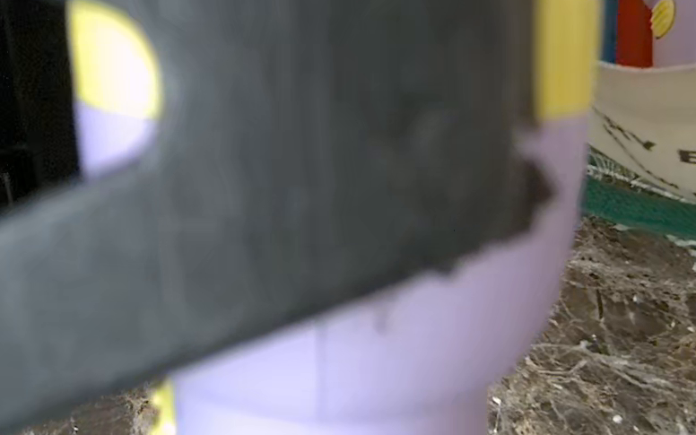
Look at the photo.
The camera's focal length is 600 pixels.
1. The surface at (546,265) vs the surface at (586,395), which is nearer the lens?
a) the surface at (546,265) b) the surface at (586,395)
a) the surface at (546,265)
2. How long would a straight line from the surface at (612,386) to the surface at (586,395) be?
a) 14 mm b) 25 mm
a) 14 mm
3. Please verify whether the lens is less than 130 mm from the surface at (691,339).
a) Yes b) No
b) No
4. What's the spatial distance between the surface at (691,339) and the surface at (618,378)?
a) 40 mm b) 86 mm
a) 40 mm
5. Tell me how far into the scene the surface at (612,386) sits, measured from the camera.
a) 318 mm b) 148 mm
a) 318 mm
6. Depth reading at the surface at (618,378)?
a) 2508 mm b) 319 mm c) 1261 mm d) 634 mm
b) 319 mm
